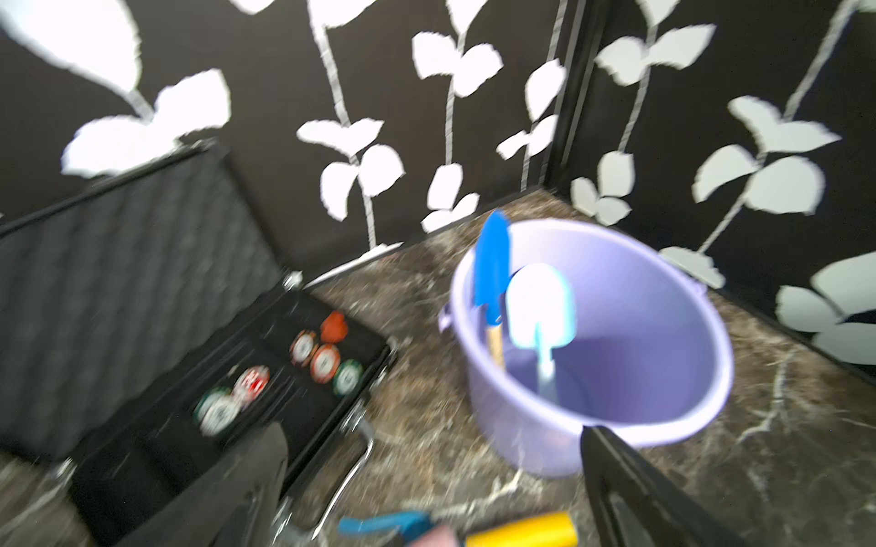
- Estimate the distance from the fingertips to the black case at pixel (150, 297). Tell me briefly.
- 0.397 m, roughly.
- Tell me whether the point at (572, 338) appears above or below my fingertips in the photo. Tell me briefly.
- The point at (572, 338) appears above the fingertips in the photo.
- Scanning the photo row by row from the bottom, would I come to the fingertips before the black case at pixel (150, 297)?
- Yes.
